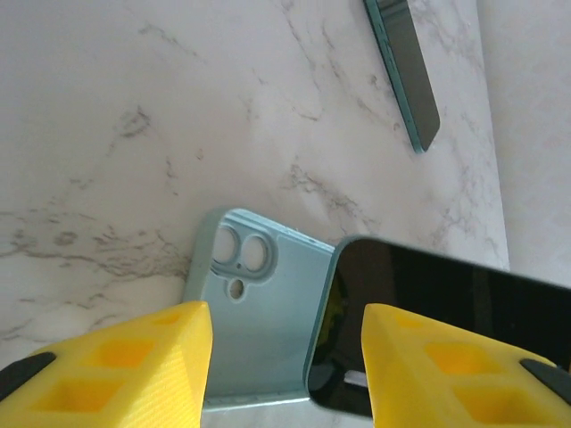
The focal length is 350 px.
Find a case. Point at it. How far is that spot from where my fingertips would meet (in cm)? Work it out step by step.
Where the fingertips would meet: at (287, 321), depth: about 9.5 cm
Case: at (259, 312), depth: about 15.4 cm
Ahead = object depth - fingertip depth = 15.4 - 9.5 = 5.9 cm
Right of the fingertips: about -1.2 cm
Down from the fingertips: about 1.4 cm
Total distance = sqrt(ahead^2 + right^2 + down^2) = sqrt(5.9^2 + (-1.2)^2 + 1.4^2) = 6.2 cm
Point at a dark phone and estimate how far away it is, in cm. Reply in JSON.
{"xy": [428, 299], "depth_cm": 14.0}
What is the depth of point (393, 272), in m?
0.14
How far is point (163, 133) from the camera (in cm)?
12.8
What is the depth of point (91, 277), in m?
0.10
